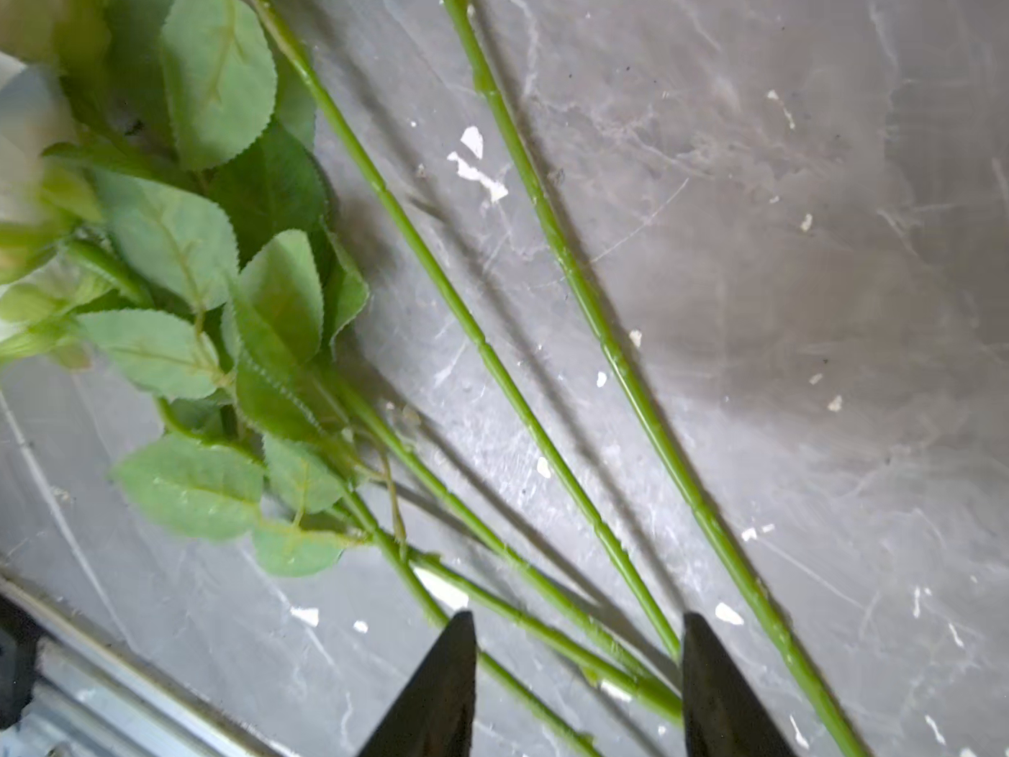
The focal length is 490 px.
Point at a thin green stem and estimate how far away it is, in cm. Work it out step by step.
Location: (350, 396)
Endpoints: (321, 372), (639, 677)
Apparent span = √((639 − 321)² + (677 − 372)²) = 441 px
Actual span ≈ 15.6 cm
Depth = focal length × actual span / apparent span = 490 × 15.6 / 441 = 17.3 cm
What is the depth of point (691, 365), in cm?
15.8
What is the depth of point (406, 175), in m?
0.170
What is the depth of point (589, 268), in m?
0.160
